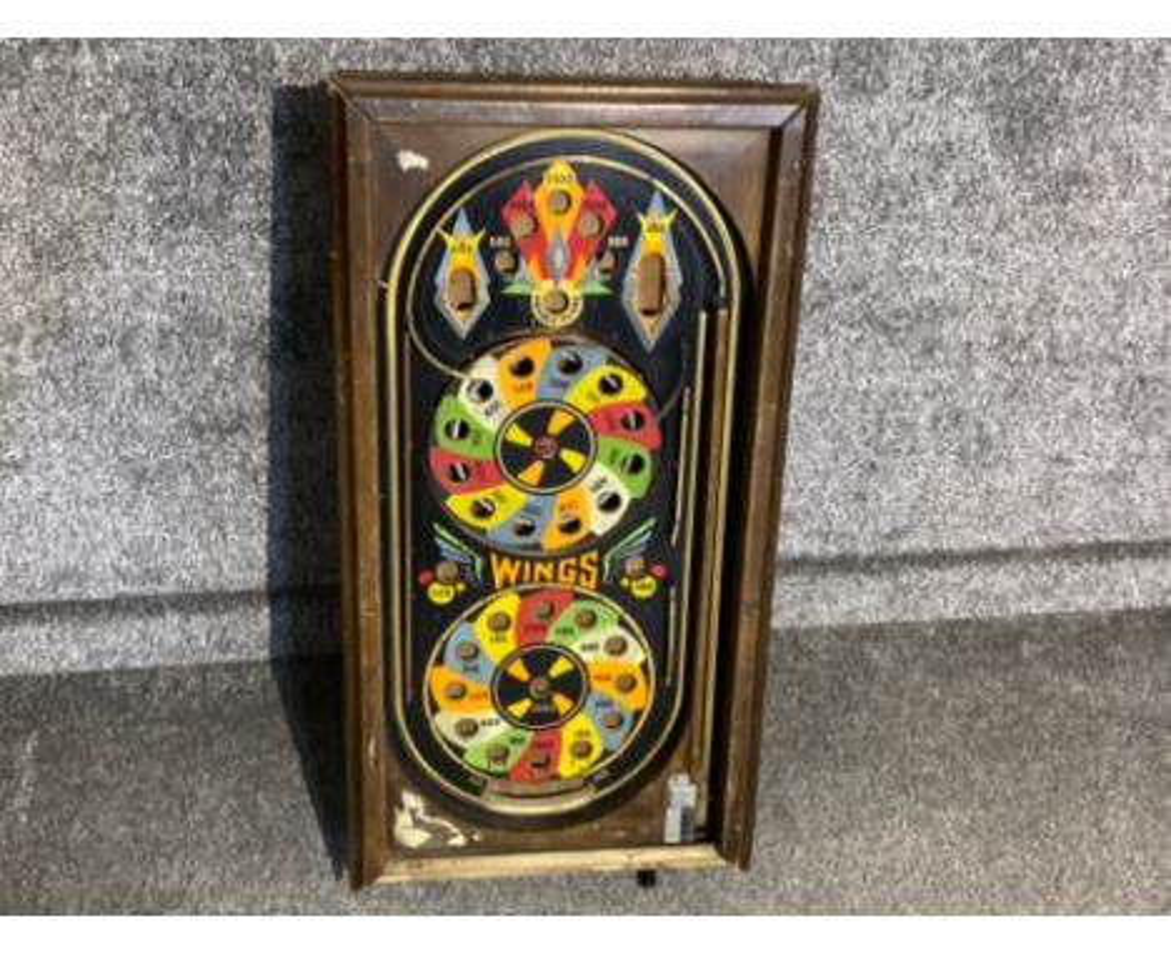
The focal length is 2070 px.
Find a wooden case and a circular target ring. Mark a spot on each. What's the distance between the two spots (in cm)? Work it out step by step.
Wooden case: pixel (719, 456), depth: about 154.2 cm
Circular target ring: pixel (544, 444), depth: about 152.9 cm
Gap in the image plane: about 13.1 cm
Depth gap = 154.2 - 152.9 = 1.3 cm
Straight-line distance = sqrt(gap in the image plane^2 + depth gap^2) = sqrt(13.1^2 + 1.3^2) = 13.2 cm
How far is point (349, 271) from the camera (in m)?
1.440
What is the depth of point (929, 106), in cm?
171.1
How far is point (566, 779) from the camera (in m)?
1.630
